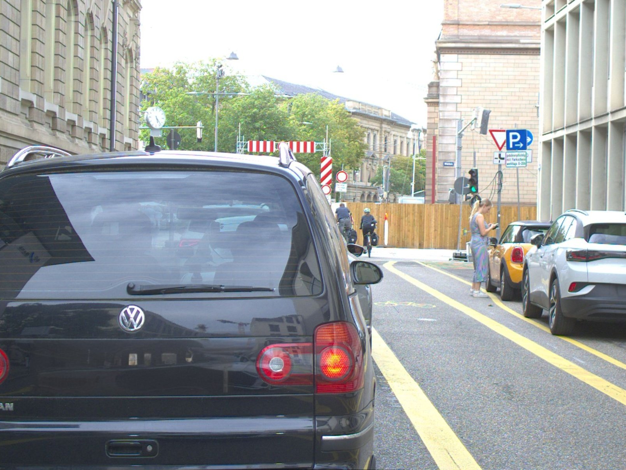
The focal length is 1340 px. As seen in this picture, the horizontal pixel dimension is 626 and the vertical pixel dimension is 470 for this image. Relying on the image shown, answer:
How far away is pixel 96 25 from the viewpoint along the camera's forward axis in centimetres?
4057

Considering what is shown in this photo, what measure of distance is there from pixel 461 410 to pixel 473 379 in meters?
1.98

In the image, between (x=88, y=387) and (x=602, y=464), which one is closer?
(x=88, y=387)

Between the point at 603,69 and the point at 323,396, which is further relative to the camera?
the point at 603,69

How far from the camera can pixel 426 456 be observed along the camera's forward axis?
8.38 metres

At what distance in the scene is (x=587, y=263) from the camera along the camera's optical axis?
1662cm

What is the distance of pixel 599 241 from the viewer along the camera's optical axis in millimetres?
16576

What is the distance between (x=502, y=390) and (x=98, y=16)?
3114 centimetres

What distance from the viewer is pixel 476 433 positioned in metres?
9.34

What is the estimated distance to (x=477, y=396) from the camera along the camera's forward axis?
36.4 feet

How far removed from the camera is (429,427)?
9426 mm

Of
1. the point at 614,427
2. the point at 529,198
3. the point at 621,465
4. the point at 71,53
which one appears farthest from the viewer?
the point at 529,198

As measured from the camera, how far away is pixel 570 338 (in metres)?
17.0

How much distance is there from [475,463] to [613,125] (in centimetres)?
2988

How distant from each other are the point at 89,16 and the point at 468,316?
23.1 m

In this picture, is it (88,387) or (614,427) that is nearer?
(88,387)

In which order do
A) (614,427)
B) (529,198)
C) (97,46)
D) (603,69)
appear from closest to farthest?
(614,427), (603,69), (97,46), (529,198)

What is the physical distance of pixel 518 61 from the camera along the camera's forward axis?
210ft

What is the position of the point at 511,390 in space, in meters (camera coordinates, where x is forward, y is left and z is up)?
(11.70, -1.73, -1.34)

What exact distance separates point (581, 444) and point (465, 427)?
0.87 m

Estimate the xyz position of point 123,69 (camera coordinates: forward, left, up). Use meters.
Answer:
(46.82, 6.63, 5.75)

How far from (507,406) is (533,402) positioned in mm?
450

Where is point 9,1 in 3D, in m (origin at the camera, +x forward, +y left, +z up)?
(29.02, 6.59, 5.04)
